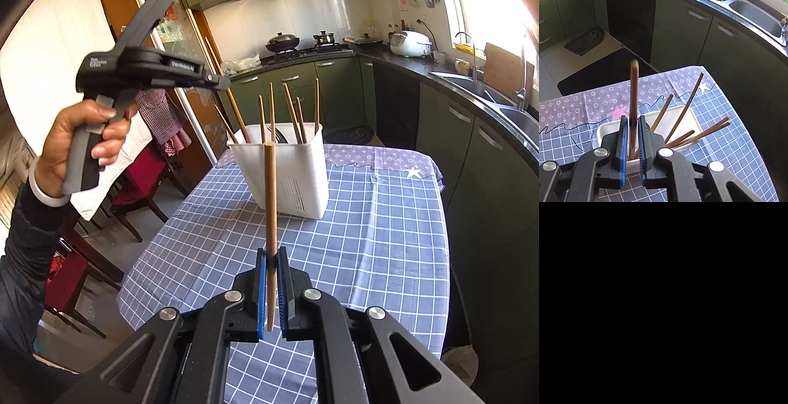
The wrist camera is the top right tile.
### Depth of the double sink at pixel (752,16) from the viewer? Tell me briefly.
The camera is 87.3 cm from the double sink at pixel (752,16).

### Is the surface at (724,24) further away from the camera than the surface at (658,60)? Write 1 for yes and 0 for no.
0

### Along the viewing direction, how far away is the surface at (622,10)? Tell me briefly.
Roughly 117.6 cm.

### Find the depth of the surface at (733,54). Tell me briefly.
It's roughly 77.9 cm from the lens.

